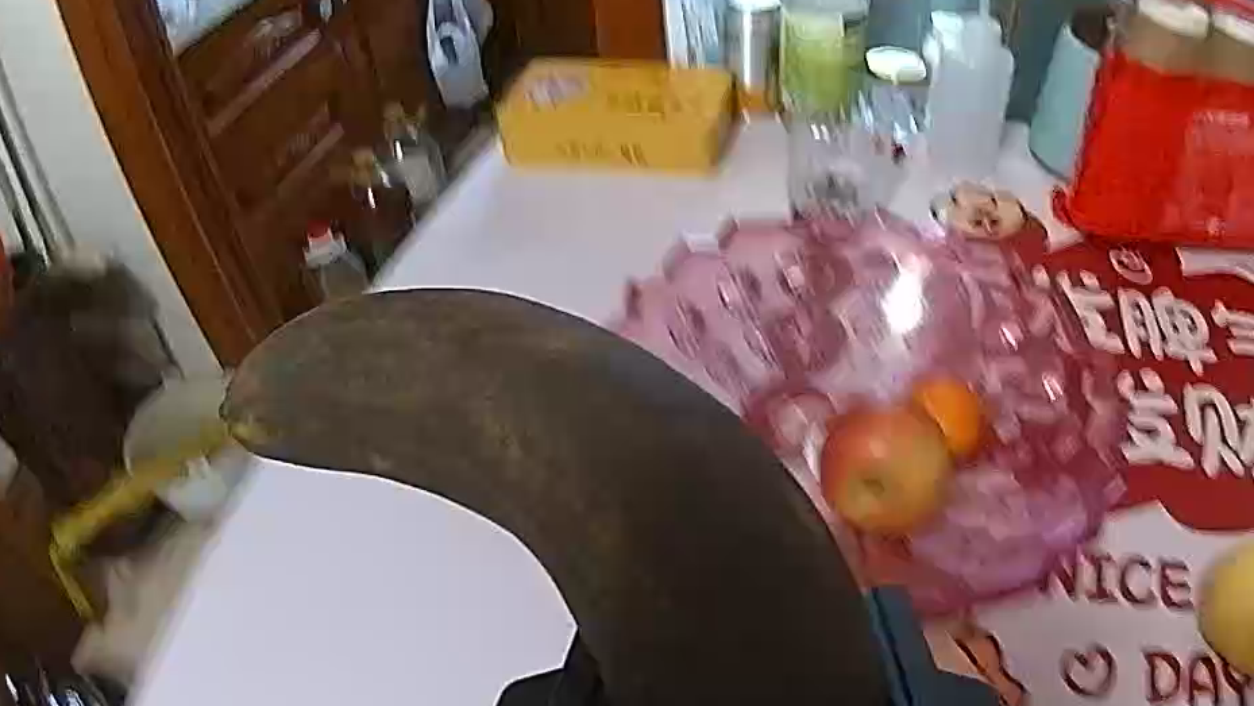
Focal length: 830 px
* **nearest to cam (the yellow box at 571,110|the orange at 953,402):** orange
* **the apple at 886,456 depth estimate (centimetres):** 39.1
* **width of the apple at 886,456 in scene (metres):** 0.065
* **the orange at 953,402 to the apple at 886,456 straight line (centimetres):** 7.0
